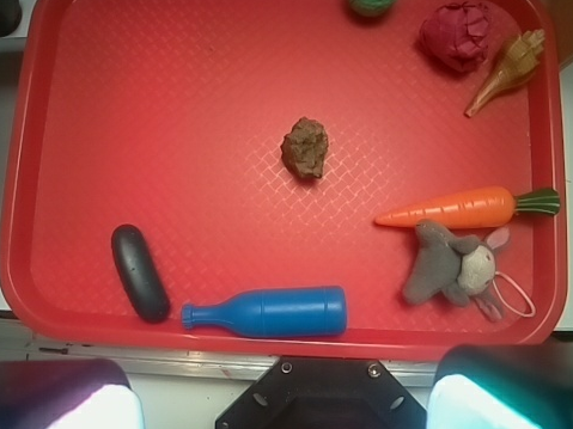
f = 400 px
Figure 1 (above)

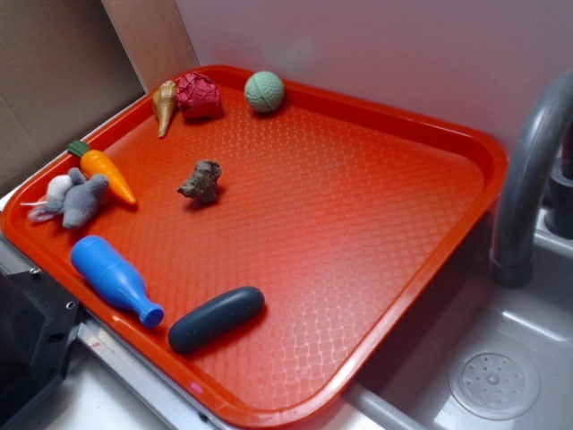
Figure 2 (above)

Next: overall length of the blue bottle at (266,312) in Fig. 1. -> 12.0 centimeters
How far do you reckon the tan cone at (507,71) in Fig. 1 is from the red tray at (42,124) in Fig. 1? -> 38.5 centimeters
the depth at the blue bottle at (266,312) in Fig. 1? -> 28.0 centimeters
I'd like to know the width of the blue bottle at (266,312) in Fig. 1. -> 3.3 centimeters
